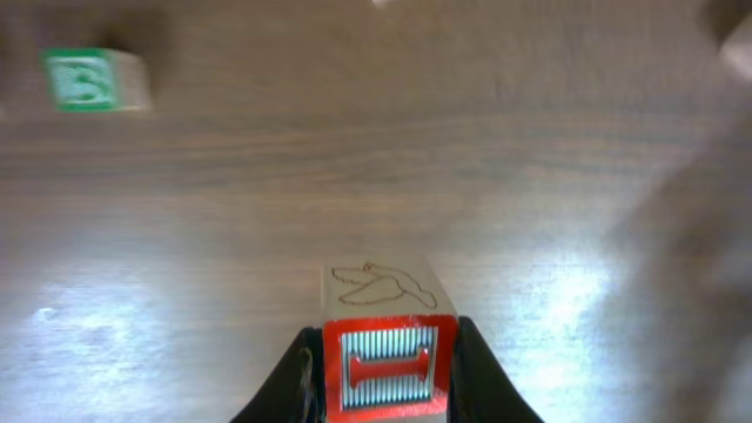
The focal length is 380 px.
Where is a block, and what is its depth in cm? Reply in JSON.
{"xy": [98, 75], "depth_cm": 19.3}
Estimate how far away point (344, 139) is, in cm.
23.9
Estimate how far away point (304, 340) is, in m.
0.08
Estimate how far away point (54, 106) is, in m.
0.22
